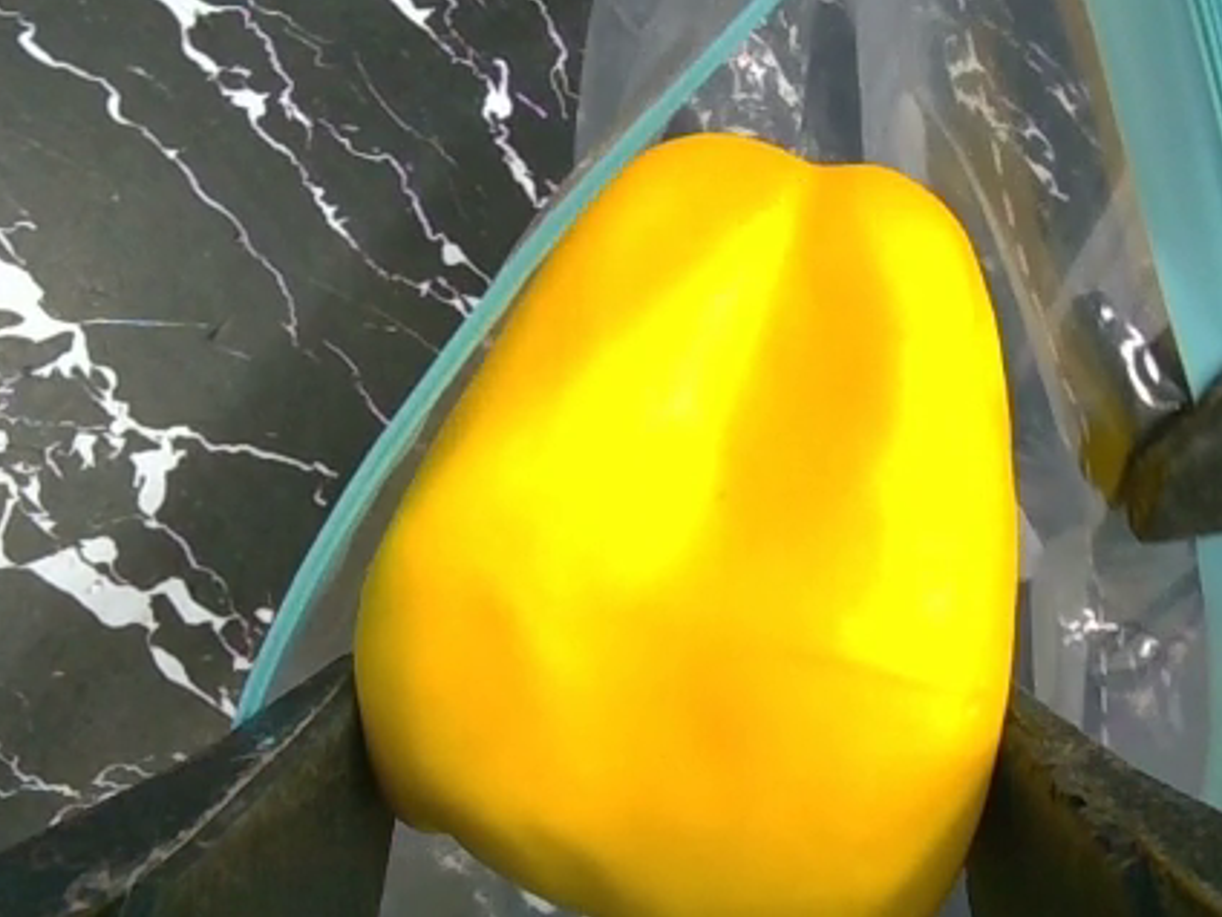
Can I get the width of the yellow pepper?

Approximately 60 millimeters

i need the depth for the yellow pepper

Approximately 114 millimeters

